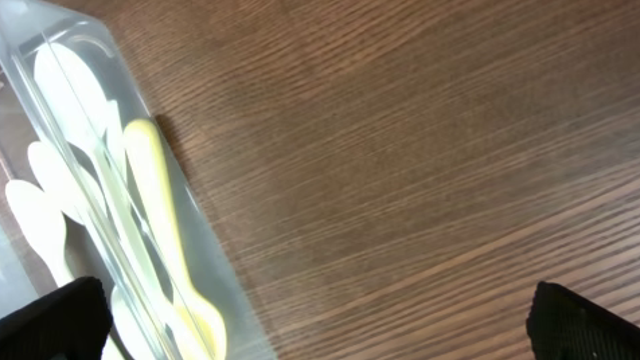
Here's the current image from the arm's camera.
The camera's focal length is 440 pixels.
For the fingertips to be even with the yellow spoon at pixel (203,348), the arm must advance 11 cm.
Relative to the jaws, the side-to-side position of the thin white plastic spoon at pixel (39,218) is 17 cm to the left.
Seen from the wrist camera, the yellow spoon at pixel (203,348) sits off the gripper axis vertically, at 14 cm down.
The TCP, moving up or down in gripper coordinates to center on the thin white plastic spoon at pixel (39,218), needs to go 8 cm down.
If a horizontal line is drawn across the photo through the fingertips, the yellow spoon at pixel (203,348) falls below it.
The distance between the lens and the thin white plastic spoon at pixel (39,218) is 26 cm.
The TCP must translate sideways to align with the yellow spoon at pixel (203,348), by 7 cm to the left.
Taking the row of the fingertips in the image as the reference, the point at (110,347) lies below it.
